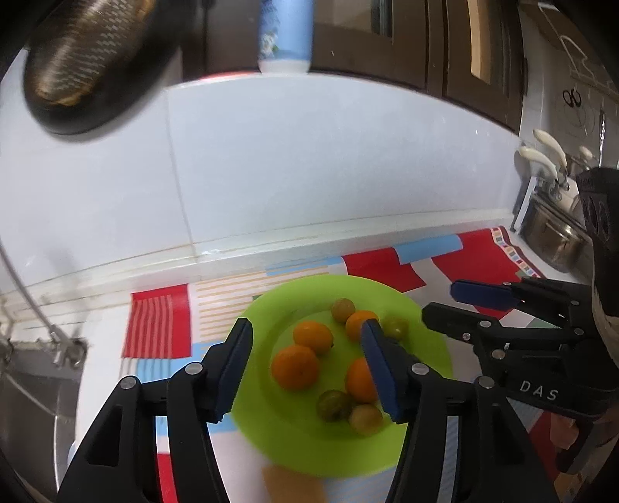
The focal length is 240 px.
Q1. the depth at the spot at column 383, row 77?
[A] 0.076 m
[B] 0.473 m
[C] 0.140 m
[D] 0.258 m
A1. D

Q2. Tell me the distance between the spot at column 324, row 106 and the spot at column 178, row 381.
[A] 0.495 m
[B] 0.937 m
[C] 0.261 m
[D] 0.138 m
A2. C

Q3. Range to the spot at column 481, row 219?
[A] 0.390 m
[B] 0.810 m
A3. A

